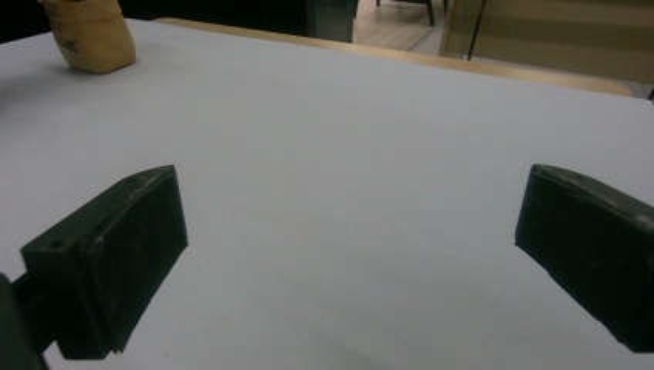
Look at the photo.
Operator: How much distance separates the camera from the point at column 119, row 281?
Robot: 6.3 cm
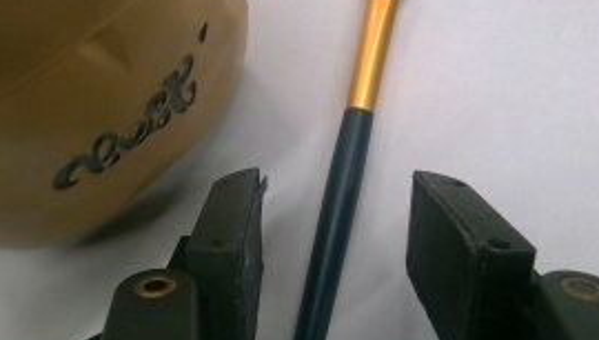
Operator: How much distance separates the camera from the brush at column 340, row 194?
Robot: 11.5 cm
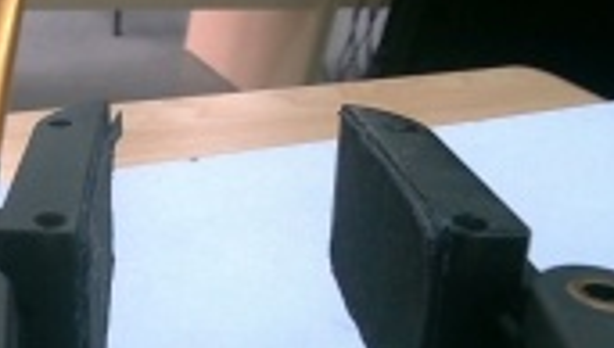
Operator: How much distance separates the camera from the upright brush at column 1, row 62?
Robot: 14.3 cm
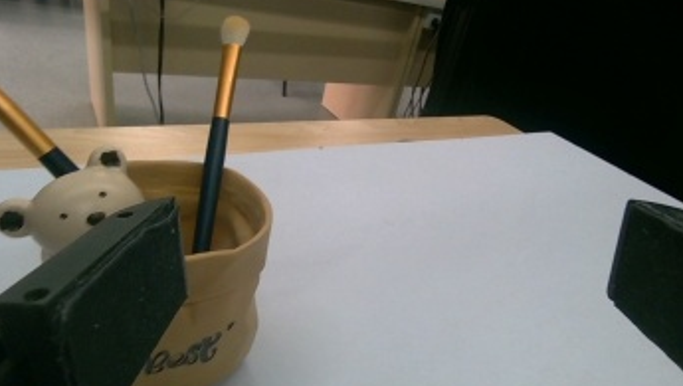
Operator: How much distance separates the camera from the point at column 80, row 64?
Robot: 226.6 cm
